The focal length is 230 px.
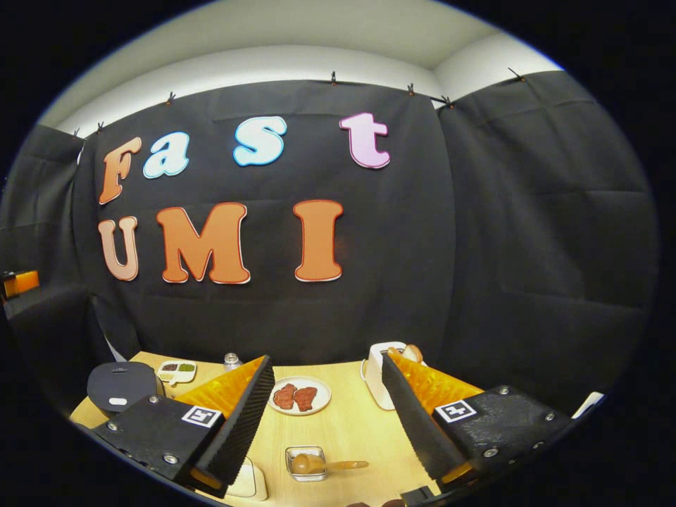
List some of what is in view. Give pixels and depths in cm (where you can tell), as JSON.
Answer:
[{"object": "small bottle", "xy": [232, 361], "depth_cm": 51.9}, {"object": "bench", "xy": [349, 429]}, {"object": "chopstick holder", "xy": [305, 463]}, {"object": "cooker", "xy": [121, 386]}, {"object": "divided dish", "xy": [176, 370], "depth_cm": 58.9}, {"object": "white plate", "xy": [300, 396], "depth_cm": 55.6}]

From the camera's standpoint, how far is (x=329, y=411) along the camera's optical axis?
49.7 centimetres

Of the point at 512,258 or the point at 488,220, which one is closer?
the point at 512,258

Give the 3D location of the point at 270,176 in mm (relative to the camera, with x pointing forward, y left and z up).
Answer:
(713, 231, 304)

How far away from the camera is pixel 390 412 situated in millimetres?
477

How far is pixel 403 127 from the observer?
0.800m

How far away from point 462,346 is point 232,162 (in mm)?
1206

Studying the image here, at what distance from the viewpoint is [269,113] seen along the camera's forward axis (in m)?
0.672

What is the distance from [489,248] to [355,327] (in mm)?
623

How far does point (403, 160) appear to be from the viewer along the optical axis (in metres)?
0.809

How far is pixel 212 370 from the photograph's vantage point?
661 mm

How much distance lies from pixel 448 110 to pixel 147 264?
1.552 meters

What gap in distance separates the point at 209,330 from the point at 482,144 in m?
1.386

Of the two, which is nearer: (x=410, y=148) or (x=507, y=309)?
(x=507, y=309)

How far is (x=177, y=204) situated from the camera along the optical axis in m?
0.648

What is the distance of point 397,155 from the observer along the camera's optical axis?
2.639 ft

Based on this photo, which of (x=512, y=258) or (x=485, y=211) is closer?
(x=512, y=258)

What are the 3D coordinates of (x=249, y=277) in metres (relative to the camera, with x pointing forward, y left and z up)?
(0.748, 0.311, -0.094)
